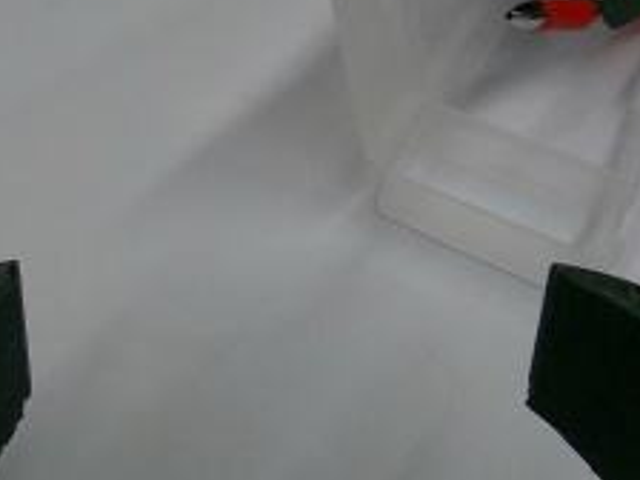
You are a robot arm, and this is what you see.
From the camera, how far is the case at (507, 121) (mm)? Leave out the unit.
264
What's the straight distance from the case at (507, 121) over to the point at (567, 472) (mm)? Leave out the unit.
144
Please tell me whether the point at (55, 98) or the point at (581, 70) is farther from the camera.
point at (581, 70)
